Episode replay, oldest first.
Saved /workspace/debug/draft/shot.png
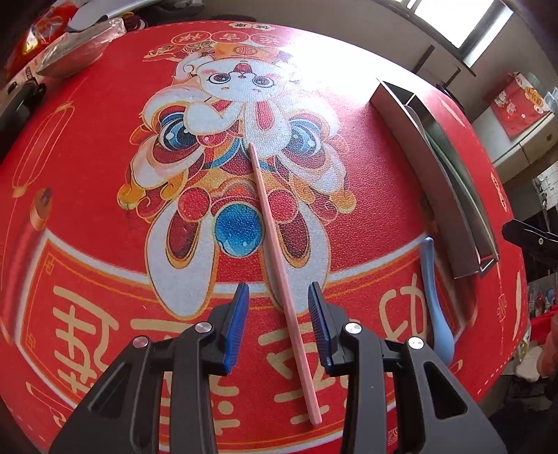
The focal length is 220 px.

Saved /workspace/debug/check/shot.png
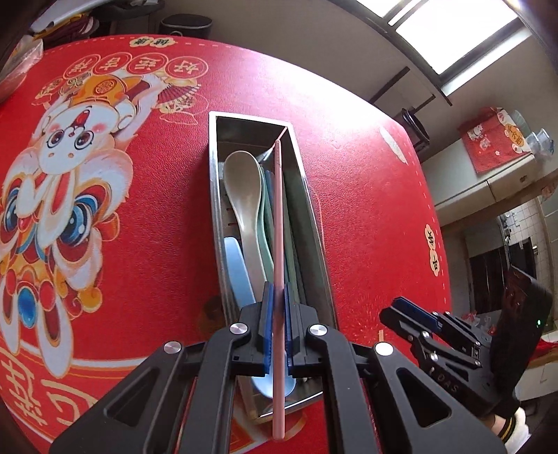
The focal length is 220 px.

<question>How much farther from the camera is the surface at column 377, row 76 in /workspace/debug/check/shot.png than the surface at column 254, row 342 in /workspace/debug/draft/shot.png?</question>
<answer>32.5 inches</answer>
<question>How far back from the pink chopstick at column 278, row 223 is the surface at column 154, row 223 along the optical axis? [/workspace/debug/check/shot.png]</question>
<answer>about 1.0 inches</answer>
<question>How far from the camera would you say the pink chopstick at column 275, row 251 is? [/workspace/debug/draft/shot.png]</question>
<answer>about 5.7 inches</answer>
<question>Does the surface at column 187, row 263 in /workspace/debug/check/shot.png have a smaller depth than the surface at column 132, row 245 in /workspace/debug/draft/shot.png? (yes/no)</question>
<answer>no</answer>
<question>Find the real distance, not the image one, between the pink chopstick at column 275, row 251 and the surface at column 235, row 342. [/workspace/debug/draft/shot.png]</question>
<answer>about 2.9 inches</answer>
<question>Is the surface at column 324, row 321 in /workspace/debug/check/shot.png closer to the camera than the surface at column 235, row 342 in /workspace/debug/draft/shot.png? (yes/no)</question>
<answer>no</answer>
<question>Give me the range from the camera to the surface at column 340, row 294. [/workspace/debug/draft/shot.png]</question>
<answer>about 5.7 inches</answer>
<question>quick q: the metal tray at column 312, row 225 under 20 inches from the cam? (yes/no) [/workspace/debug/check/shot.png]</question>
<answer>yes</answer>
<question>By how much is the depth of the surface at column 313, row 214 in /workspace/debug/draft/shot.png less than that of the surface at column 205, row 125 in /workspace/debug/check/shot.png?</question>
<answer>2.5 inches</answer>
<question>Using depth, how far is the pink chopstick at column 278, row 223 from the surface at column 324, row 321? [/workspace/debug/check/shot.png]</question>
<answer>about 4.0 inches</answer>
